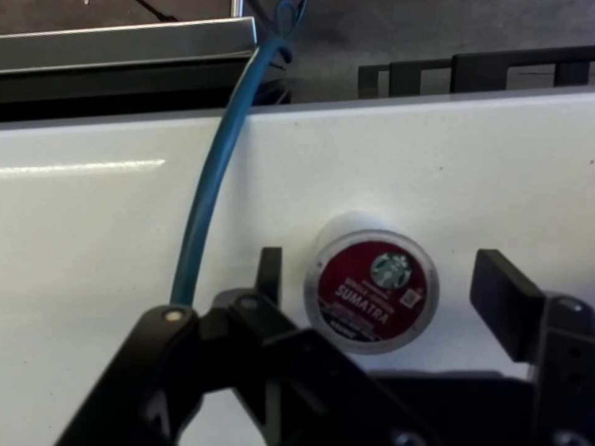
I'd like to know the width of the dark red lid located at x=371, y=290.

about 0.049 m

